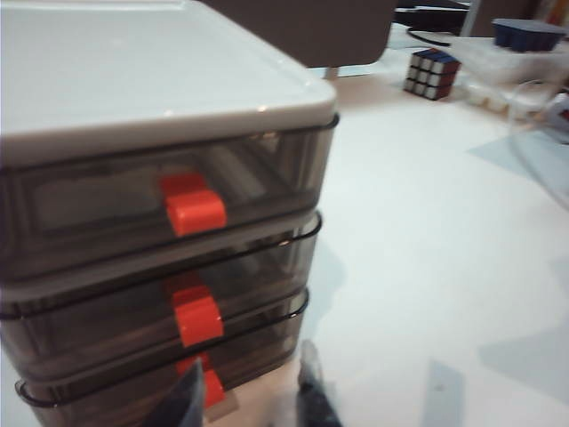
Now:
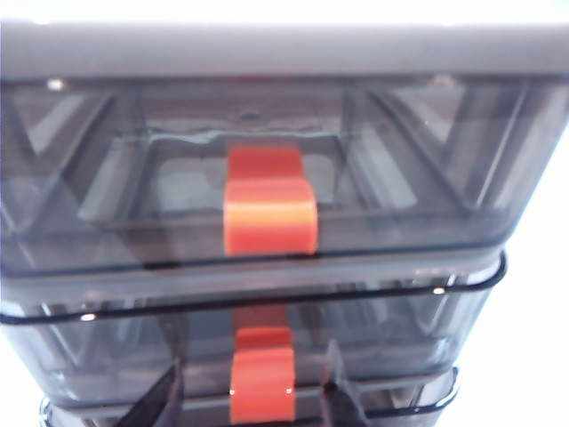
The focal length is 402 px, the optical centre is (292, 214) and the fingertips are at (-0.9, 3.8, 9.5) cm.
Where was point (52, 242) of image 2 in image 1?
[56, 250]
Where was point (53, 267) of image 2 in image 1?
[56, 266]
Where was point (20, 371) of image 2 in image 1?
out of view
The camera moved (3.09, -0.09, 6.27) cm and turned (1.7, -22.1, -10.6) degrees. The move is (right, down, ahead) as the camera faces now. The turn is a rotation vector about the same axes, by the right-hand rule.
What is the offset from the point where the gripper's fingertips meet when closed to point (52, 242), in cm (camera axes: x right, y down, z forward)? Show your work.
Match in image 1: (56, 250)
Lens distortion: small
With the camera's turn undone = (56, 250) rotated by (-1.7, 22.1, 10.6) degrees = (229, 231)
Parallax in x = 229 - 52 = 177 px
Pixels from centre = 229 - 292 = -63 px
Depth = (focal length * move right - pixels from centre * move ahead) / parallax = (402 * 3.09 - (-63) * 6.27) / 177 = (1242.18 - (-395.01)) / 177 = 1637.19 / 177 = 9.2 cm
Right of the camera = (x - centre x) * depth / focal length = (52 - 292) * 9.2 / 402 = -5.5 cm
Down from the camera = (y - centre y) * depth / focal length = (242 - 214) * 9.2 / 402 = 0.6 cm
Offset = (right, down, depth) - fingertips = (-5.5, 0.6, 9.2) - (-0.9, 3.8, 9.5) = (-4.6, -3.2, -0.3) cm
Between the fingers? no
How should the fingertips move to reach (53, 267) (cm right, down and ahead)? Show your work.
Match in image 1: (56, 266)
Lens distortion: small
With the camera's turn undone = (56, 266) rotated by (-1.7, 22.1, 10.6) degrees = (227, 245)
Parallax in x = 227 - 53 = 174 px
Pixels from centre = 227 - 292 = -65 px
Depth = (focal length * move right - pixels from centre * move ahead) / parallax = (402 * 3.09 - (-65) * 6.27) / 174 = (1242.18 - (-407.55)) / 174 = 1649.73 / 174 = 9.5 cm
Right of the camera = (x - centre x) * depth / focal length = (53 - 292) * 9.5 / 402 = -5.6 cm
Down from the camera = (y - centre y) * depth / focal length = (267 - 214) * 9.5 / 402 = 1.3 cm
Offset = (right, down, depth) - fingertips = (-5.6, 1.3, 9.5) - (-0.9, 3.8, 9.5) = (-4.7, -2.5, 0.0) cm
Between the fingers? no
